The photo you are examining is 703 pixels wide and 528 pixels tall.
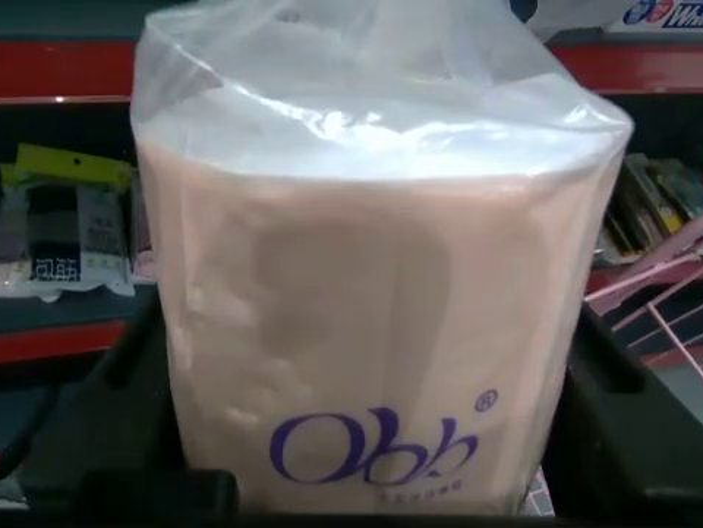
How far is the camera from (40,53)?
31.4cm

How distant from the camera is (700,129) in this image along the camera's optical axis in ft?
3.49

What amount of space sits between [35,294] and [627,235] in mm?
991

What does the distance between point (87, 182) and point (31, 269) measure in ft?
0.54

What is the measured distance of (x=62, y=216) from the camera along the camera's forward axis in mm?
654

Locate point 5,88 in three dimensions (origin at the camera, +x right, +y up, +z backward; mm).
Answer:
(-245, 124, -317)

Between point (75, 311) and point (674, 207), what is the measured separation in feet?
3.50

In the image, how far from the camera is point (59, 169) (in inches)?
27.24

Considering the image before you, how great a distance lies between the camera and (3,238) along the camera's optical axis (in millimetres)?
646

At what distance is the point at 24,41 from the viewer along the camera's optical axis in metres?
0.31

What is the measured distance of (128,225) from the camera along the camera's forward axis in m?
0.73

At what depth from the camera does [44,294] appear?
0.63 meters

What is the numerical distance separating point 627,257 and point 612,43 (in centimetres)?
53.4

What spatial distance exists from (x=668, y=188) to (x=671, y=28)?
2.009 feet

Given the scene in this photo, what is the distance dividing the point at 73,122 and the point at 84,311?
0.30m

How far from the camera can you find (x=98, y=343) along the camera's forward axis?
653mm

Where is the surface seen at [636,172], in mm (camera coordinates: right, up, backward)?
(554, 180, -976)

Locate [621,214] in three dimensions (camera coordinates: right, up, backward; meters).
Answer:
(0.500, 0.092, -0.929)
